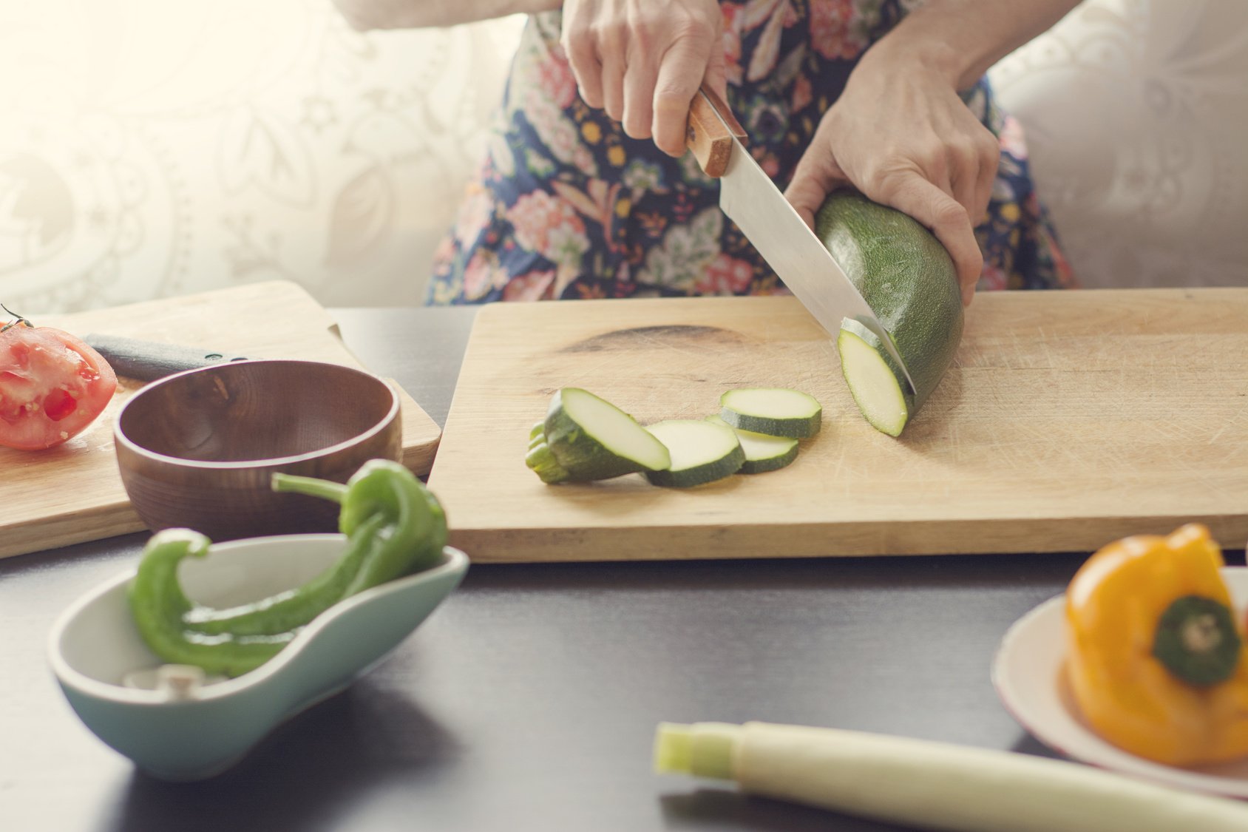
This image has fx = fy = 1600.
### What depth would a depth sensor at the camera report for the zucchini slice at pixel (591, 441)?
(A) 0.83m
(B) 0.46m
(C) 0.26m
A

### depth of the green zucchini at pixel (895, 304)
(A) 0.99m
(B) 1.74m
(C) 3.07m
A

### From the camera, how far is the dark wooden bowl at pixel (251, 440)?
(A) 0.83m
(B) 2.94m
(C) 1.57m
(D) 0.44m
A

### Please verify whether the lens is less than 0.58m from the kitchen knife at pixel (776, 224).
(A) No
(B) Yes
A

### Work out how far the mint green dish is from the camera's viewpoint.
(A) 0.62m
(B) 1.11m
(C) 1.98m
A

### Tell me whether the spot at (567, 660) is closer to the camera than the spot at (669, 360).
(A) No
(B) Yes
B

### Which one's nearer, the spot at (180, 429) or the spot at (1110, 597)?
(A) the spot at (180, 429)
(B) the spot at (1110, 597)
B

